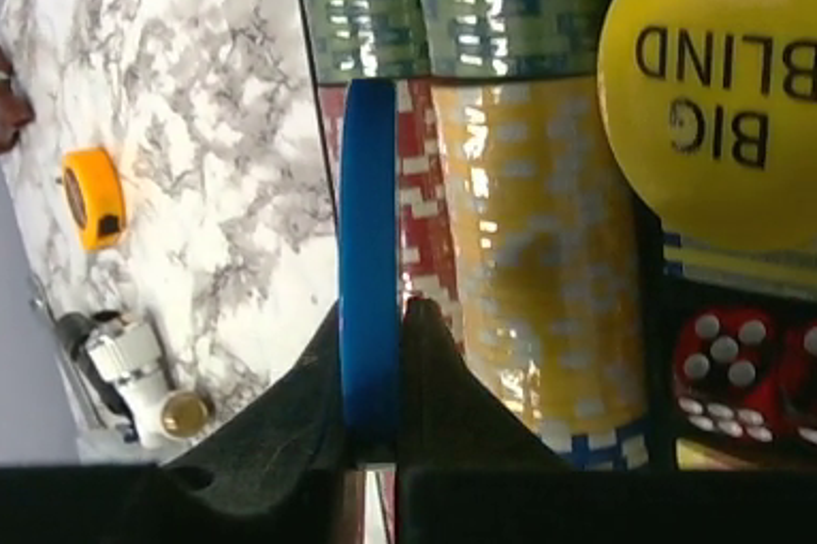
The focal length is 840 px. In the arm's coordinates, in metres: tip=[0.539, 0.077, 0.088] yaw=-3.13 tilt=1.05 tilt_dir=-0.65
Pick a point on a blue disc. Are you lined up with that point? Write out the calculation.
Blue disc: at (367, 246)
Spot straight below the gripper: (483, 284)
Offset right in the image ≈ 0.038 m (measured parallel to the ground, though from here the point appears left of the landing spot)
Offset up in the image ≈ 0.031 m
Image right, in the arm's axes = (cos(yaw), sin(yaw)) = (cos(-3.13), sin(-3.13)) = (-1.000, -0.012)
Image up, in the arm's axes = (-sin(yaw), cos(yaw)) = (0.012, -1.000)
Move = offset right · image right + offset up · image up = 0.038 · (-1.000, -0.012) + 0.031 · (0.012, -1.000) = (-0.038, -0.031) m
New position = tip + move = (0.539, 0.077) + (-0.038, -0.031) = (0.501, 0.046) m
Distance to move = √((-0.038)² + (-0.031)²) = 0.049 m
Lined up (within 0.02 m)? 0.049 ≥ 0.02, so no
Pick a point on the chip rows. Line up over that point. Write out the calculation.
Chip rows: at (506, 114)
Spot straight below the gripper: (483, 284)
Offset right in the image ≈ 0.004 m
Offset up in the image ≈ 0.034 m
Image right, in the arm's axes = (cos(yaw), sin(yaw)) = (cos(-3.13), sin(-3.13)) = (-1.000, -0.012)
Image up, in the arm's axes = (-sin(yaw), cos(yaw)) = (0.012, -1.000)
Move = offset right · image right + offset up · image up = 0.004 · (-1.000, -0.012) + 0.034 · (0.012, -1.000) = (-0.004, -0.034) m
New position = tip + move = (0.539, 0.077) + (-0.004, -0.034) = (0.535, 0.043) m
Distance to move = √((-0.004)² + (-0.034)²) = 0.034 m
Already lined up (within 0.02 m)? 0.034 ≥ 0.02, so no
